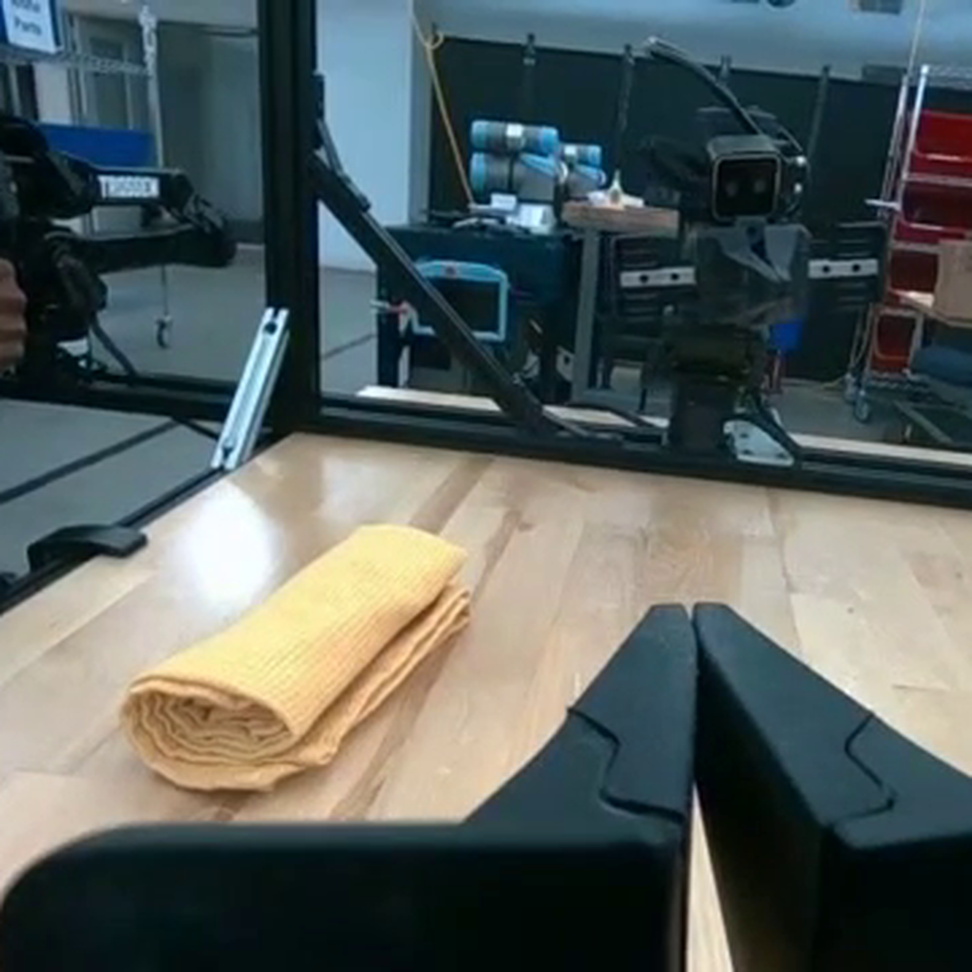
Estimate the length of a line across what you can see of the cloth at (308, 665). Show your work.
Actual size: about 6.6 cm
Edges: (267, 603), (350, 727)
Size in pixels = sqrt((350 - 267)^2 + (727 - 603)^2) = 149 px
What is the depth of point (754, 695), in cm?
8.1
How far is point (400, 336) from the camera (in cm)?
238.4
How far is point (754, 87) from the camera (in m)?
3.57
